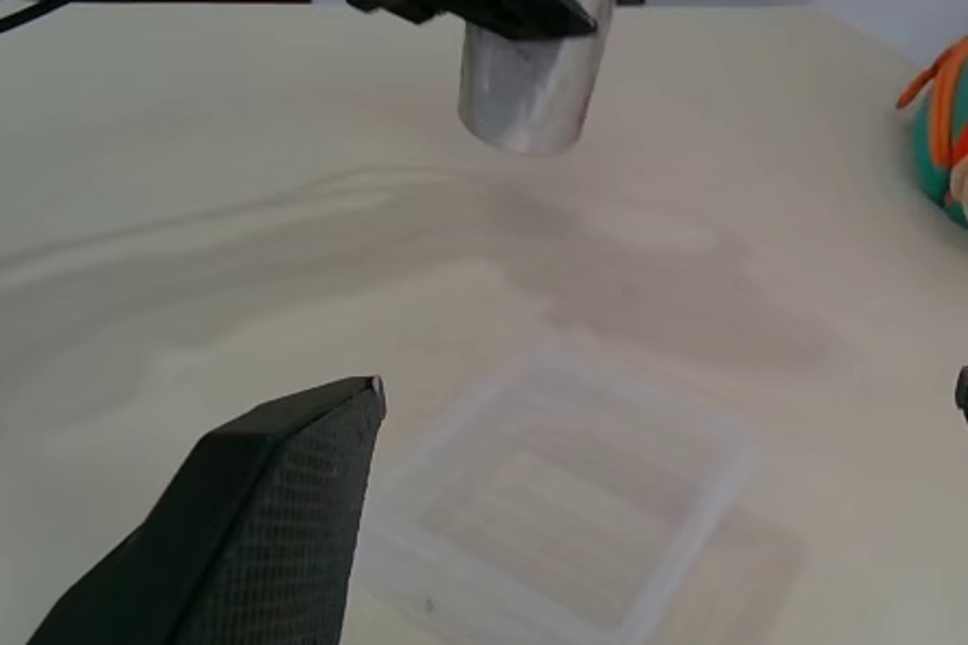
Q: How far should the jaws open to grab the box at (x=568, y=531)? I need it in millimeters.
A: roughly 109 millimeters
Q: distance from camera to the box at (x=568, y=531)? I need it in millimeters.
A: The box at (x=568, y=531) sits about 299 millimeters away.
